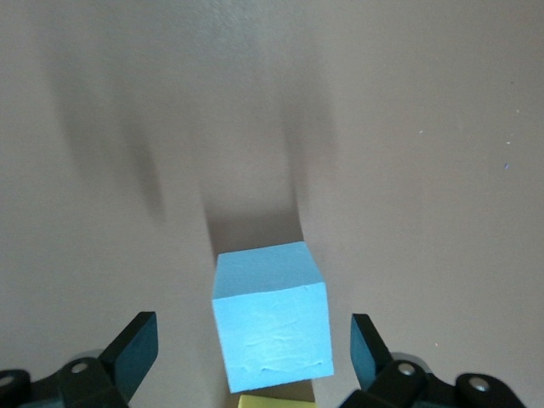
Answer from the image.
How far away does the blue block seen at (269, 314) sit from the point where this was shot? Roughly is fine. 0.17 m
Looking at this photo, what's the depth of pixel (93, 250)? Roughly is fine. 0.21 m
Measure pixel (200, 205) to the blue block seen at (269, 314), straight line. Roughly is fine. 0.08 m
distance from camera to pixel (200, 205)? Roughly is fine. 0.21 m
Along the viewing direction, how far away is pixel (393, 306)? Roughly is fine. 0.25 m
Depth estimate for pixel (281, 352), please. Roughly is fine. 0.18 m
